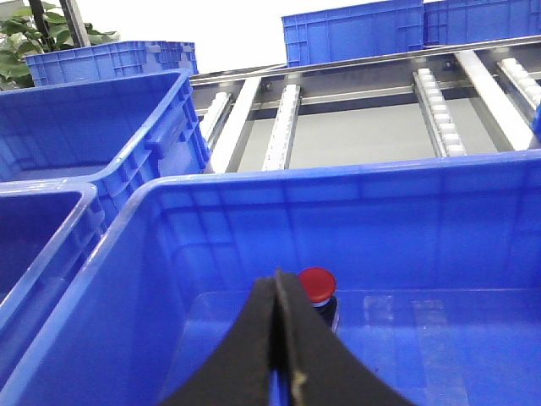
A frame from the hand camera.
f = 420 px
Query: how far is the red button at (318, 281) in front of gripper along the direction its pointing
Reply in plain English.
Result: Something like 0.234m.
Query: Sideways move to line up with the red button at (318, 281), please. Reply in plain English.
Result: I'd say 0.042m right.
